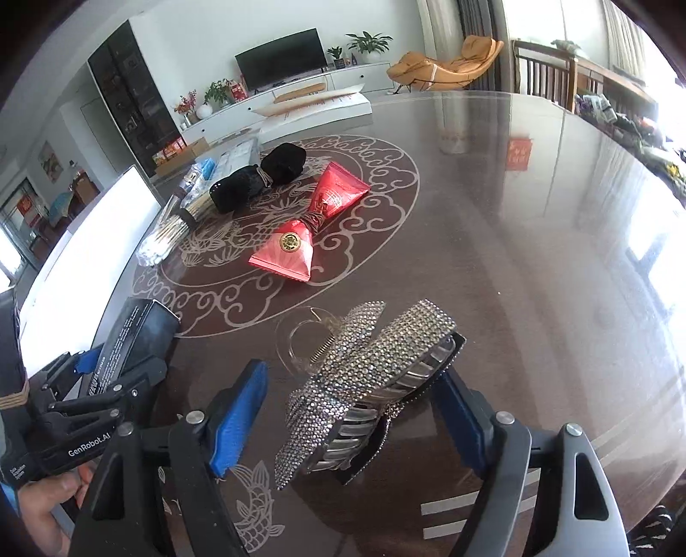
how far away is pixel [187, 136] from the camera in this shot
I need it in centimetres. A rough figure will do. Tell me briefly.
About 224 centimeters from the camera.
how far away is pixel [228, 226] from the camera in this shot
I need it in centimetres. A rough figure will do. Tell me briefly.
About 25 centimeters from the camera.
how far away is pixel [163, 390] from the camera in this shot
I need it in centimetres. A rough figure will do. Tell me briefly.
About 15 centimeters from the camera.
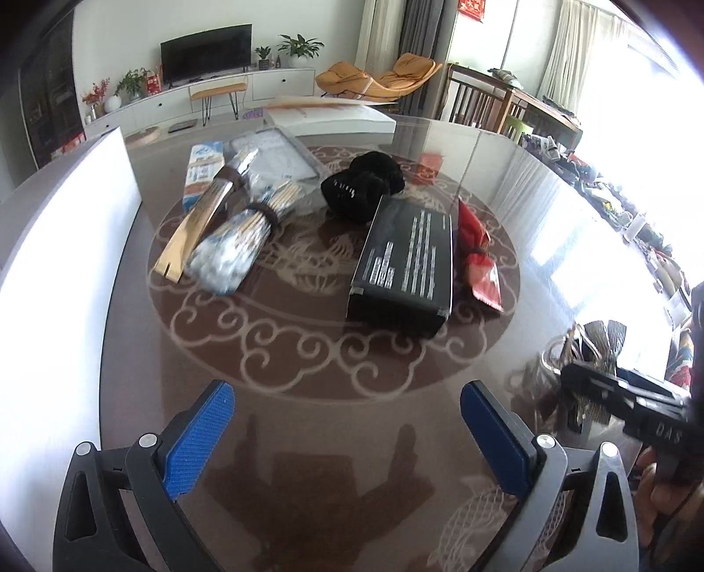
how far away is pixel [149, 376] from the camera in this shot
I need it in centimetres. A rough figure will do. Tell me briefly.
About 13 centimeters from the camera.
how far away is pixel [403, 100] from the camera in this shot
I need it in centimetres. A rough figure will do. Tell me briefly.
About 205 centimeters from the camera.
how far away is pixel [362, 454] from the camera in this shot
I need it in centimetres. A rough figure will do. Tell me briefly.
About 13 centimeters from the camera.
